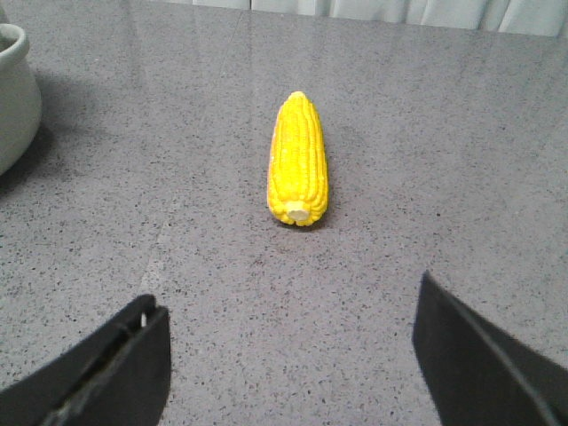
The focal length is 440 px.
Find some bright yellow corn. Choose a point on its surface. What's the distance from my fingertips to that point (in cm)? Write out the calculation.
Where the fingertips would meet: at (292, 322), depth ≈ 11.7 cm
Bright yellow corn: at (296, 194), depth ≈ 34.4 cm
Forward = object depth - fingertip depth = 34.4 - 11.7 = 22.7 cm
Right of the fingertips ≈ 0.9 cm
Down from the fingertips ≈ -3.8 cm
Distance = √(forward² + right² + down²) = √(22.7² + 0.9² + (-3.8)²) = 23.0 cm
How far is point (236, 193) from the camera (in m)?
0.397
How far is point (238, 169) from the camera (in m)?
0.421
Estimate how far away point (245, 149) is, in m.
0.443
